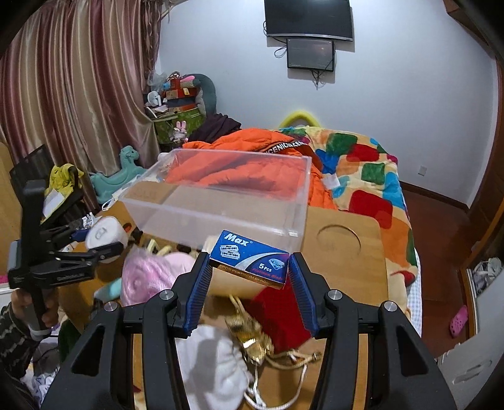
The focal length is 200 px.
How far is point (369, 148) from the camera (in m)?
0.715
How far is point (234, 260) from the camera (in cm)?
11.4
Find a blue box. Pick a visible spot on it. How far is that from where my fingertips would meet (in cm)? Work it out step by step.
Where the fingertips would meet: at (249, 263), depth ≈ 12.9 cm
Blue box: at (250, 263), depth ≈ 11.4 cm
Forward = object depth - fingertip depth = 11.4 - 12.9 = -1.5 cm
Right of the fingertips ≈ 0.0 cm
Down from the fingertips ≈ -0.4 cm
Total distance = √(forward² + right² + down²) = √((-1.5)² + 0.0² + (-0.4)²) = 1.6 cm
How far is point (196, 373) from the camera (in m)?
0.105
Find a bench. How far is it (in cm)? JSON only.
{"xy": [352, 271], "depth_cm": 21.8}
